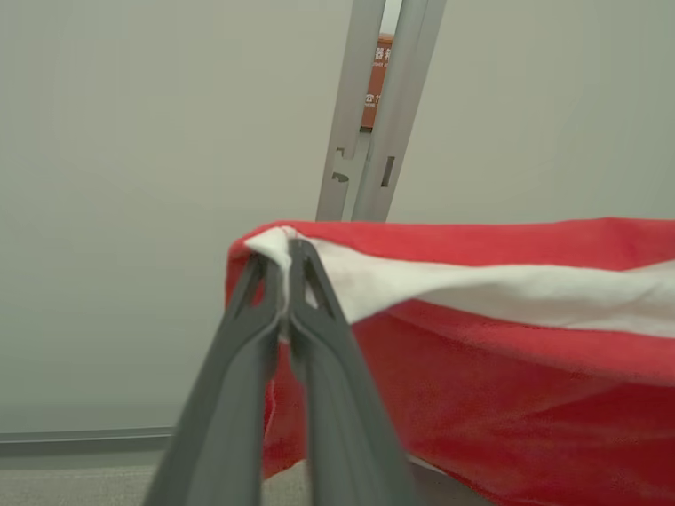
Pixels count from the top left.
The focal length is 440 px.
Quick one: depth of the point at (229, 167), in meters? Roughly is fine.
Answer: 0.43 meters
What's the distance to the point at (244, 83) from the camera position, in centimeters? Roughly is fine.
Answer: 39 centimeters
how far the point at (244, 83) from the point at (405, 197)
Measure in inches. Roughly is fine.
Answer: 8 inches
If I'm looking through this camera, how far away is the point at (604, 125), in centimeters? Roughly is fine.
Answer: 49 centimeters
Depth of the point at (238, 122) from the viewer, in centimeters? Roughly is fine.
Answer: 41 centimeters
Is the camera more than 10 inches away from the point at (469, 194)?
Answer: Yes
